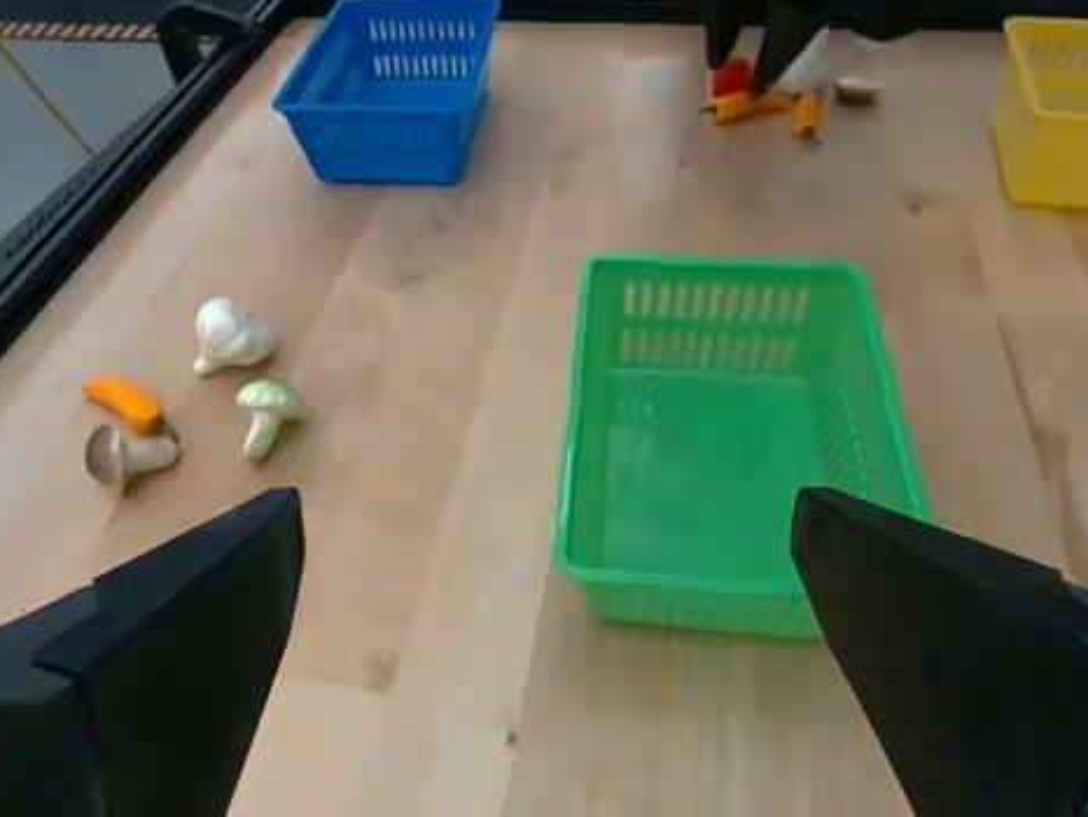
the mushroom at (x=236, y=341) breadth ... 3.5 cm
